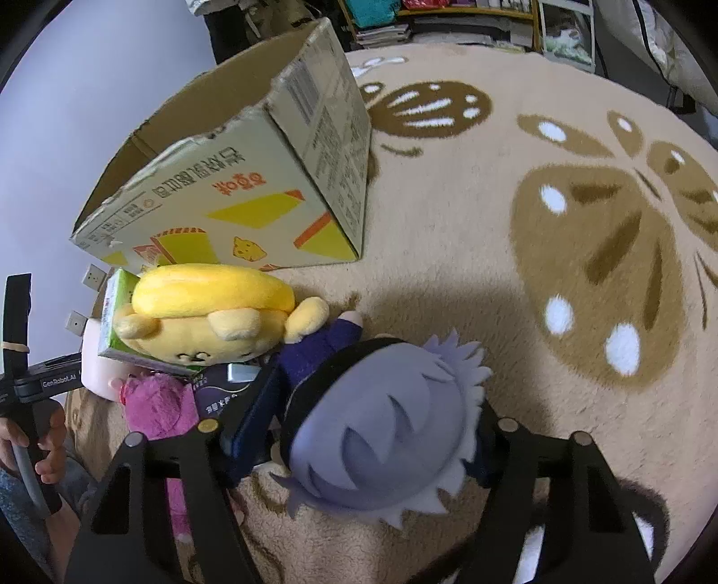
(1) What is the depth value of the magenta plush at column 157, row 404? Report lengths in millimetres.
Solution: approx. 128mm
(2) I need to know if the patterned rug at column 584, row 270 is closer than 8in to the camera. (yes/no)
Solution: yes
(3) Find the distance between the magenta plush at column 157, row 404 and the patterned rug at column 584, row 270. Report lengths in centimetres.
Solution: approx. 26.5cm
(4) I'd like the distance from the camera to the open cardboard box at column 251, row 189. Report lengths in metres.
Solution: approx. 0.106m
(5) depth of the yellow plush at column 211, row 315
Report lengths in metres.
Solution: approx. 0.106m
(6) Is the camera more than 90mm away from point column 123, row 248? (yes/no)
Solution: yes
